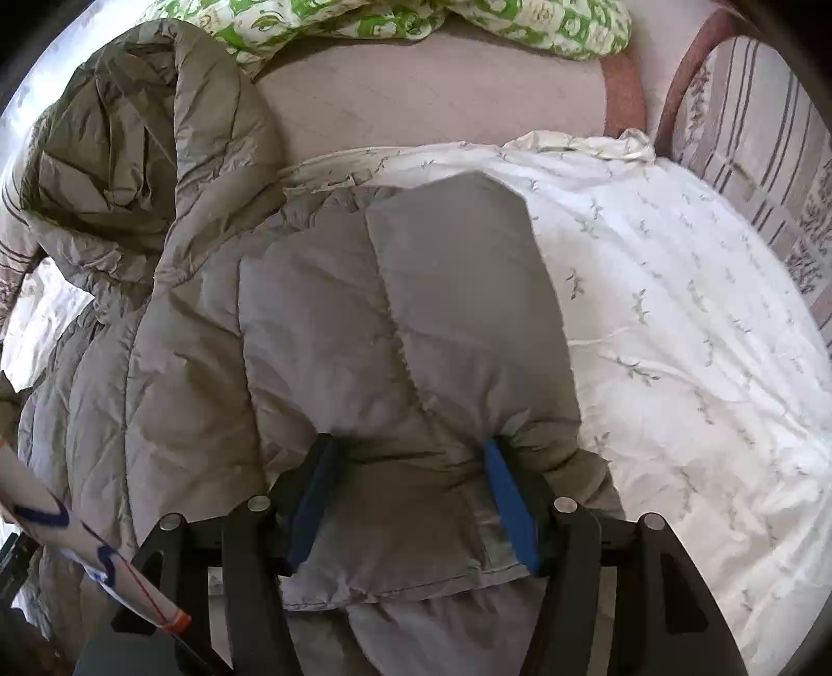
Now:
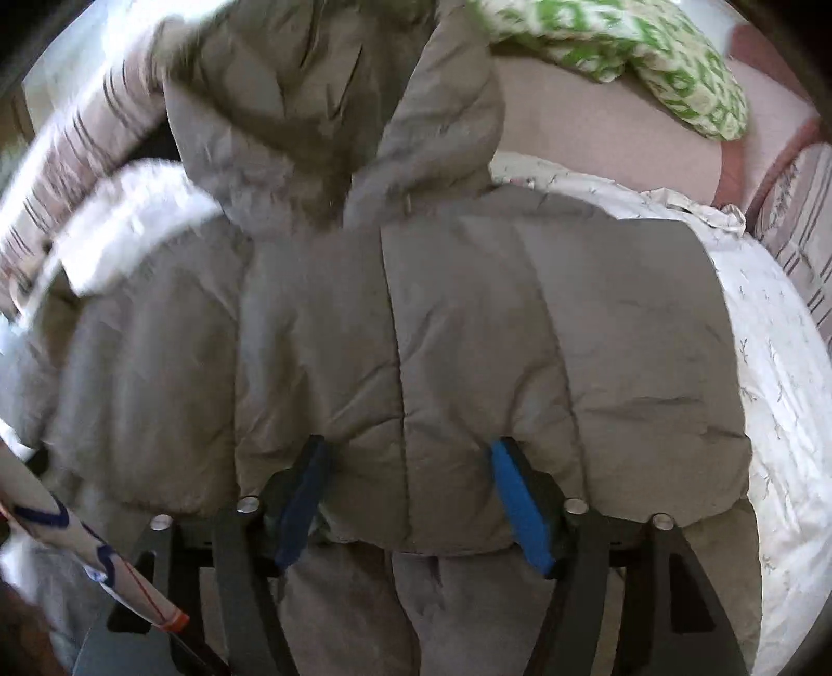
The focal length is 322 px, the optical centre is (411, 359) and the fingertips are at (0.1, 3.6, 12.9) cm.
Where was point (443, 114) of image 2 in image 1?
[209, 159]
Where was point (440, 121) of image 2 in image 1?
[210, 167]
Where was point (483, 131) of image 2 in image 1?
[245, 159]
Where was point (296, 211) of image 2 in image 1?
[123, 295]
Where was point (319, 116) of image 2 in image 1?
[135, 197]
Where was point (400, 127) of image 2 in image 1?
[184, 185]
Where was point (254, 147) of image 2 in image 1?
[91, 246]
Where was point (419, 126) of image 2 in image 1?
[196, 178]
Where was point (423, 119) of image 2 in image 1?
[195, 172]
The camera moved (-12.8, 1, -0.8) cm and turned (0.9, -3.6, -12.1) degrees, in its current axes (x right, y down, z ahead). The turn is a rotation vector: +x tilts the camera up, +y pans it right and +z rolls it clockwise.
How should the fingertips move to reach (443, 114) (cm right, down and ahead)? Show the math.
In image 1: (209, 159)
Lens distortion: too large to triangulate
Estimated depth ~ 18.7 cm
Right of the camera ~ 2.4 cm
Down from the camera ~ -18.2 cm
From the fingertips = (right, down, depth) - fingertips = (2.4, -18.2, 18.7) - (0.1, 3.6, 12.9) = (2.3, -21.8, 5.8) cm
Between the fingers? no
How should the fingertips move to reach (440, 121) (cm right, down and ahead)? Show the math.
In image 1: (210, 167)
Lens distortion: too large to triangulate
Estimated depth ~ 19.1 cm
Right of the camera ~ 2.2 cm
Down from the camera ~ -17.8 cm
From the fingertips = (right, down, depth) - fingertips = (2.2, -17.8, 19.1) - (0.1, 3.6, 12.9) = (2.1, -21.4, 6.2) cm
Between the fingers? no
